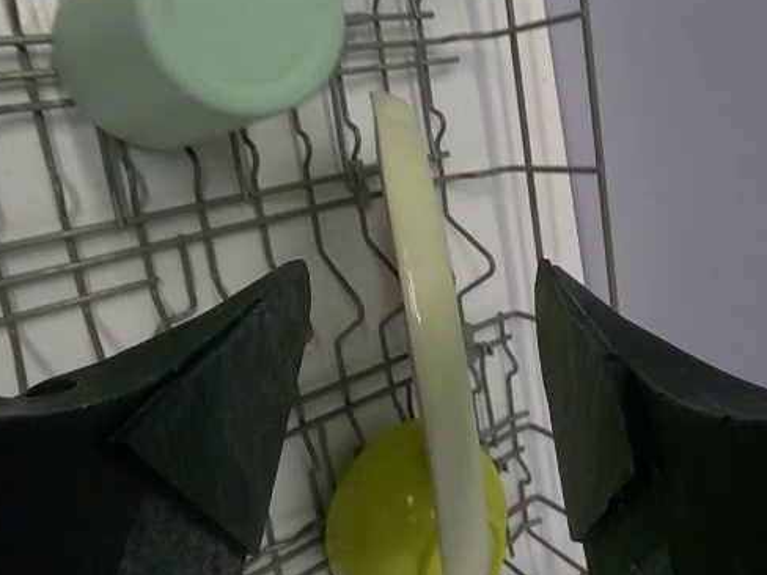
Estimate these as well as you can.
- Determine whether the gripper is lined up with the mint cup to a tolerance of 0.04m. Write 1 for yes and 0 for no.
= 0
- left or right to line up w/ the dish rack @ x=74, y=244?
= left
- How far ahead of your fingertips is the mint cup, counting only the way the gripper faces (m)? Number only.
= 0.065
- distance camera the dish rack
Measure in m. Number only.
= 0.277
